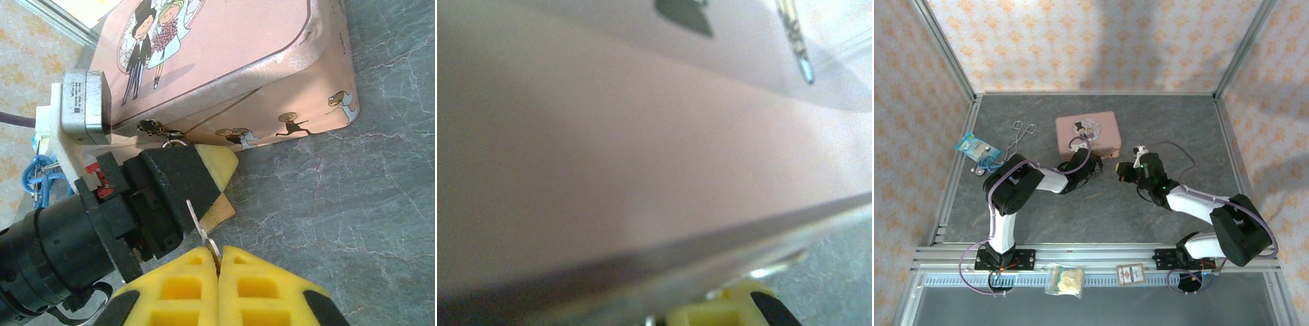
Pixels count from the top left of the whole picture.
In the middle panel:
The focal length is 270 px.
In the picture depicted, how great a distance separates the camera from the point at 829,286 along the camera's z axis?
20.2 centimetres

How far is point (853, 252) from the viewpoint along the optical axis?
0.812 feet

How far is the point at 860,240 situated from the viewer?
26.6 centimetres

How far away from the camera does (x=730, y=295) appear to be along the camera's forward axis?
0.203 ft

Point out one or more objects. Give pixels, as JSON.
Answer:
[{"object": "blurred pink tin wall", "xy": [606, 156]}]

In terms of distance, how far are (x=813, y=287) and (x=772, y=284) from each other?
0.05 metres

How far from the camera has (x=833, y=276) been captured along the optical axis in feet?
0.69

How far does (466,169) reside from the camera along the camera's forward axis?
81 millimetres

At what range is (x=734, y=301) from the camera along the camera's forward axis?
59mm

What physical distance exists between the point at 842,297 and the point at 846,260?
0.117 ft

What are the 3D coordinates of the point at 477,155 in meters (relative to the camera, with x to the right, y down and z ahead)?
(-0.054, -0.002, 0.083)

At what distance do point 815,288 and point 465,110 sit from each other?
23.0 centimetres

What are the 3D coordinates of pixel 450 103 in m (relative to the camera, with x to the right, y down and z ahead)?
(-0.062, -0.019, 0.082)

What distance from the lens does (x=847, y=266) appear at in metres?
0.23
